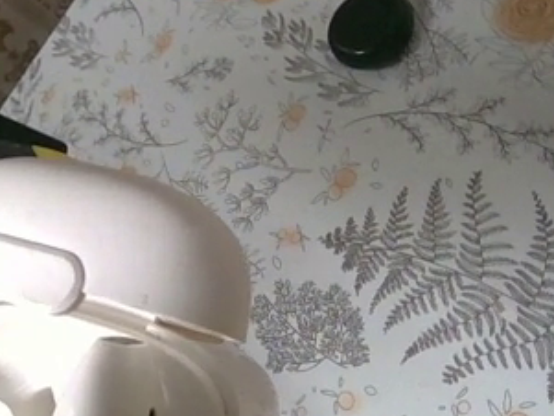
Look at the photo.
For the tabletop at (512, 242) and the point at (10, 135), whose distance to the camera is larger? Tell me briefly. The tabletop at (512, 242) is further away.
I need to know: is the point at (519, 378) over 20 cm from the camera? yes
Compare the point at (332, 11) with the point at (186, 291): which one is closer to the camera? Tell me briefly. It looks like the point at (186, 291) is nearer.
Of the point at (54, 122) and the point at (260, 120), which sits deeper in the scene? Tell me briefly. The point at (54, 122).
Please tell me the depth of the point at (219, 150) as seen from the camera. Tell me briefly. The camera is 46.4 cm from the point at (219, 150).
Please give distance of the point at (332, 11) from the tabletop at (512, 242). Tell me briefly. Roughly 18.7 cm.
